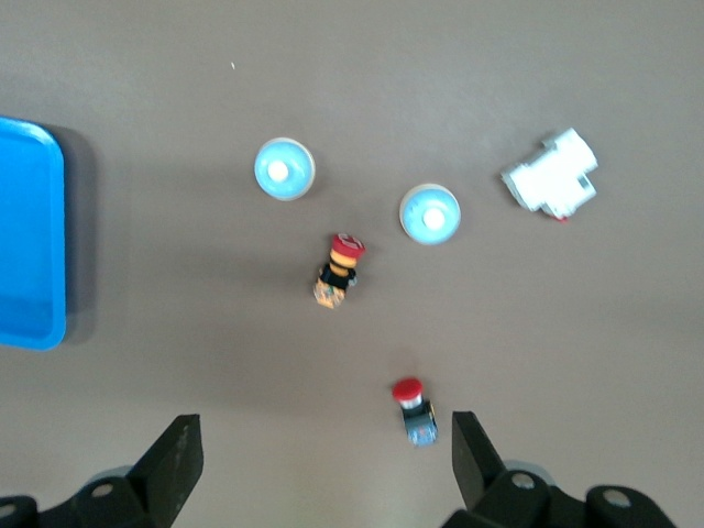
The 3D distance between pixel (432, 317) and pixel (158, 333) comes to 335 mm.
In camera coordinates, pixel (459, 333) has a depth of 502 mm.
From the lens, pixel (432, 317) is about 499 mm away.
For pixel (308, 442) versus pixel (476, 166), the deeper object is pixel (308, 442).
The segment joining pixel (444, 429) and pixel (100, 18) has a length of 604 mm.
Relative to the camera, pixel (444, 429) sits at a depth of 537 mm.
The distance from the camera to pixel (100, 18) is 432 mm.
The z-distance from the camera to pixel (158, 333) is 523 mm.
